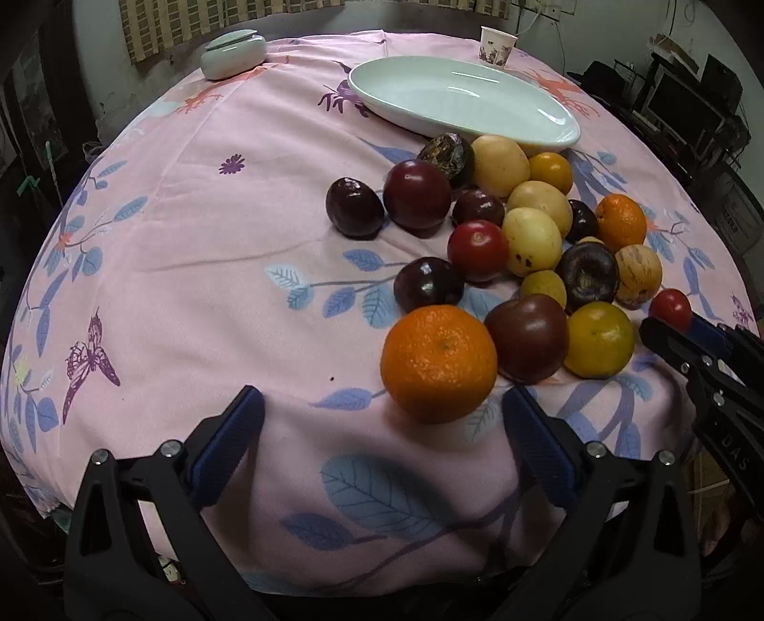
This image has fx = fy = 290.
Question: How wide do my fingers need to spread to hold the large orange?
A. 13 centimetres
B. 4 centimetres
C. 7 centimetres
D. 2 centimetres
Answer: B

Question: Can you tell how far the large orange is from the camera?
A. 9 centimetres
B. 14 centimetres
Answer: A

